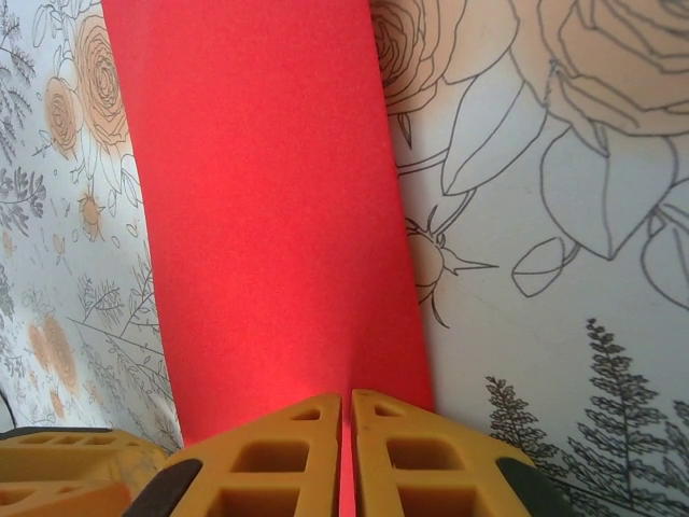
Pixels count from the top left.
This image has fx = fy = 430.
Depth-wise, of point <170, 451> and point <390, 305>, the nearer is point <390, 305>.
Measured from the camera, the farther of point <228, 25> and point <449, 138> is point <228, 25>.
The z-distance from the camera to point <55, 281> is 21.3 cm.
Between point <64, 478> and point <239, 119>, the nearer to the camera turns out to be point <239, 119>.
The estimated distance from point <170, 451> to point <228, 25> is 15.7 cm.
